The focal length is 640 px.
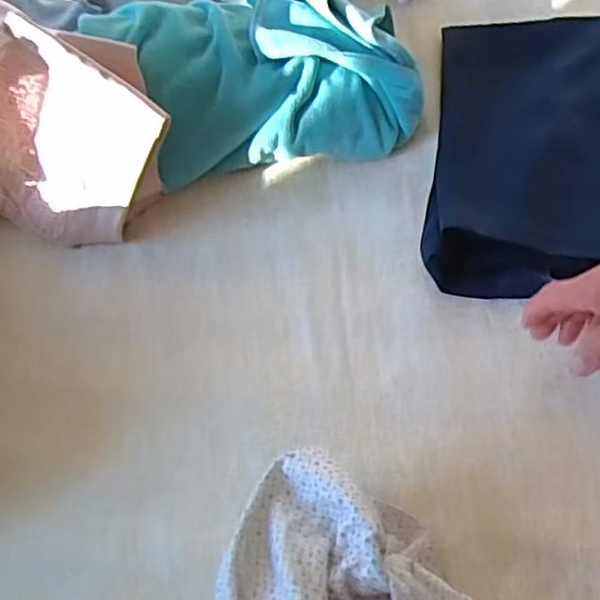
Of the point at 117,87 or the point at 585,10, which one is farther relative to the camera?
the point at 585,10

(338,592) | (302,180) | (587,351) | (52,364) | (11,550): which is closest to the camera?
(338,592)

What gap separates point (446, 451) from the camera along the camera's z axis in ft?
1.66

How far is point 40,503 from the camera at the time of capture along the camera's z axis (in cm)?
53.2

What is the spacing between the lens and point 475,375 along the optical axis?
0.54m

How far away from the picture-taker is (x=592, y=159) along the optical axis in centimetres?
59.6

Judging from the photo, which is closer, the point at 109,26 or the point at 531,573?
the point at 531,573

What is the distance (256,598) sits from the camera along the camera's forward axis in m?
0.42

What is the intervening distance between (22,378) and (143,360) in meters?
0.10

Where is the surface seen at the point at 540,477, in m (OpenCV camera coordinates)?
(0.193, 0.142, 0.482)

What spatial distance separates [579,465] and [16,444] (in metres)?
0.47

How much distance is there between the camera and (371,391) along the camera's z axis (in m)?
0.55

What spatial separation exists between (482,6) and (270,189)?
1.002ft

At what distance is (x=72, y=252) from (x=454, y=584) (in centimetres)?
45.9

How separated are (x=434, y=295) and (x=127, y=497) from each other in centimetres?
31.6

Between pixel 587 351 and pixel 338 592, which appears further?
pixel 587 351

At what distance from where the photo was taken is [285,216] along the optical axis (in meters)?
0.64

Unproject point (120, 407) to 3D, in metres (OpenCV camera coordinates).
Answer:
(-0.152, 0.095, 0.567)

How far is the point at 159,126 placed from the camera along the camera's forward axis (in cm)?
56.9

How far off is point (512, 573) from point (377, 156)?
1.347ft

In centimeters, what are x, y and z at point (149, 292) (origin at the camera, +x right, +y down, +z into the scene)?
(-13.7, -0.4, 62.1)

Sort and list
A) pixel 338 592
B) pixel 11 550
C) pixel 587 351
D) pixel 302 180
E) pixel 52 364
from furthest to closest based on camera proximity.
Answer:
pixel 302 180 → pixel 52 364 → pixel 11 550 → pixel 587 351 → pixel 338 592

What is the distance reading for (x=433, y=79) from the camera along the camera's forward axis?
0.67 metres
